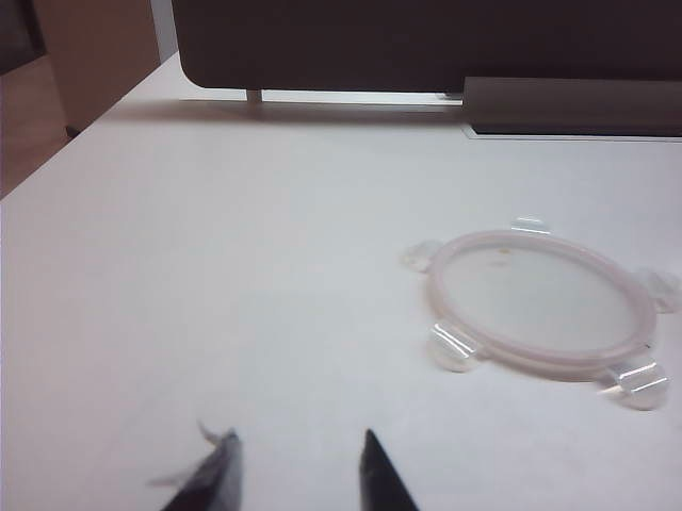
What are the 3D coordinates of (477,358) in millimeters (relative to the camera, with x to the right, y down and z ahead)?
(81, 64, 306)

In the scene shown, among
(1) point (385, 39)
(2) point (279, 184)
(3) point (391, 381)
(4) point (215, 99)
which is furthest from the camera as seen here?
(4) point (215, 99)

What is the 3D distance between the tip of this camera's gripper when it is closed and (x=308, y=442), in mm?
169

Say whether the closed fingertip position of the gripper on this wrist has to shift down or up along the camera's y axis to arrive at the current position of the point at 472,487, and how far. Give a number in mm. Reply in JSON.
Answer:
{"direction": "down", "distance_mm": 73}

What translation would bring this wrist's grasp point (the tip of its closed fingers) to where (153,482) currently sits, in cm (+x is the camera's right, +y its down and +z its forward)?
(-8.5, 7.0, 13.8)

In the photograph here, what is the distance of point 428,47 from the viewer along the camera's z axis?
702mm

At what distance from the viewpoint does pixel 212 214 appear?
455 mm

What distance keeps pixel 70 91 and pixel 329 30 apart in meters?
1.83

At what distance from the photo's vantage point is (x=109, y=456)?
24.4cm

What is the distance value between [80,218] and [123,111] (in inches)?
12.85

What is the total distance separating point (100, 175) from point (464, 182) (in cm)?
39.2

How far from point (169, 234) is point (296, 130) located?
29.3cm

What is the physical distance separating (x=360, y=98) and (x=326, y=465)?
664 millimetres

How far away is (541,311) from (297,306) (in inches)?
6.82

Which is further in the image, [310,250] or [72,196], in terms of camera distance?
[72,196]

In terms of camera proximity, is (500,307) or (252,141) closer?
(500,307)

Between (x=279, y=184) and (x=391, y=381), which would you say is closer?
(x=391, y=381)

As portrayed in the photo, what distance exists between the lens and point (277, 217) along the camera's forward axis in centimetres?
45.3

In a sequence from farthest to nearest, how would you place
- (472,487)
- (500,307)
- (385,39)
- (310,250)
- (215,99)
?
1. (215,99)
2. (385,39)
3. (310,250)
4. (500,307)
5. (472,487)

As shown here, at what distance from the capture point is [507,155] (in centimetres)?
60.0

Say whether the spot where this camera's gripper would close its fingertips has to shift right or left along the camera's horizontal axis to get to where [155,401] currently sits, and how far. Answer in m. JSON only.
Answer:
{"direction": "left", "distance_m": 0.100}

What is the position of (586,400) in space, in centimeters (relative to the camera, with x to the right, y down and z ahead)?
(13.6, 8.3, 28.1)

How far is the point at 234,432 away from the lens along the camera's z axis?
0.841 ft

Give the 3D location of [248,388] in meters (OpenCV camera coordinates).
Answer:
(-0.059, 0.076, 0.282)

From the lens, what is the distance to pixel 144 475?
9.28 inches

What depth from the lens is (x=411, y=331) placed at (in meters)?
0.33

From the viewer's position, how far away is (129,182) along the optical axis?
1.660ft
